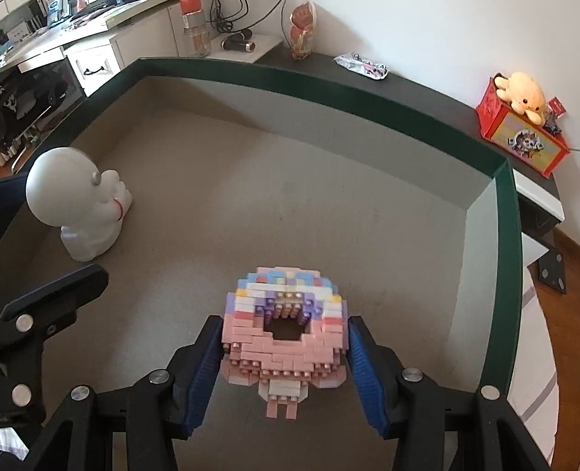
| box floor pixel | column 289, row 197 |
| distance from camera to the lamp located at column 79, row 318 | No lamp in this image. |
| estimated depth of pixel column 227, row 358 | 3.9 inches. |
